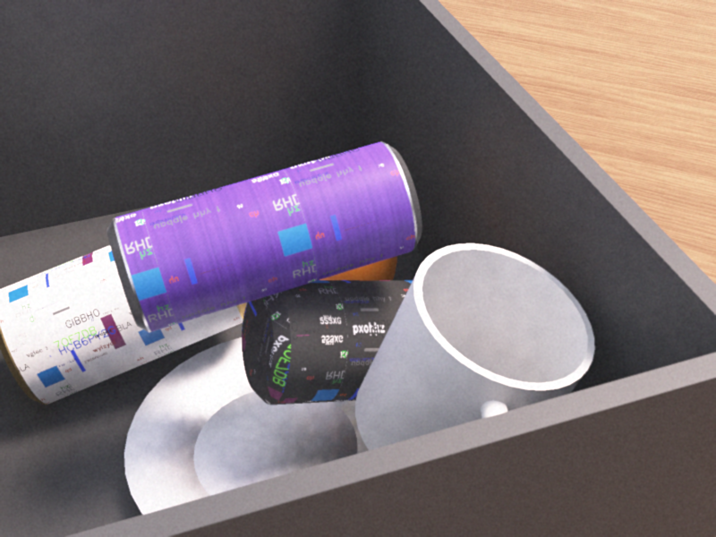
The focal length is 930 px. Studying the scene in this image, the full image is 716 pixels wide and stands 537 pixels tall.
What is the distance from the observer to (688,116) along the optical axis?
2.405ft

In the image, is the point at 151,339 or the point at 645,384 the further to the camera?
the point at 151,339

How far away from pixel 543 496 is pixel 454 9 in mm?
673

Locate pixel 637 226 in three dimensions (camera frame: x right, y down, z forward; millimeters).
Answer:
(105, -16, 349)

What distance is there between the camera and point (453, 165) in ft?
1.68

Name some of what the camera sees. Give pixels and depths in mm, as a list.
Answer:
- can (265, 235): 399 mm
- mug (486, 328): 428 mm

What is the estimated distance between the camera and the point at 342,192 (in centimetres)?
40.6

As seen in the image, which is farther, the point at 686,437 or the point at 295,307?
the point at 295,307

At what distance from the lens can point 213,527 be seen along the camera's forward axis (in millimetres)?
254

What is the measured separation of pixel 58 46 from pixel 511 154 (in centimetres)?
29.0

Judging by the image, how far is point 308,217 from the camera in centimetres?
40.2

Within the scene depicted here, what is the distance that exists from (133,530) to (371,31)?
1.372 feet

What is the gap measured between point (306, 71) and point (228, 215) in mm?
251

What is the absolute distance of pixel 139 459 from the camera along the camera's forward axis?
0.46 meters

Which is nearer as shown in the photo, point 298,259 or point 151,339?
point 298,259

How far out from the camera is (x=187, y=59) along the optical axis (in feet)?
1.94

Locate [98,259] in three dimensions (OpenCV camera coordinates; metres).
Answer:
(-0.135, -0.004, 0.485)

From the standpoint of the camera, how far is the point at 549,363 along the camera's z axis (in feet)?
1.33
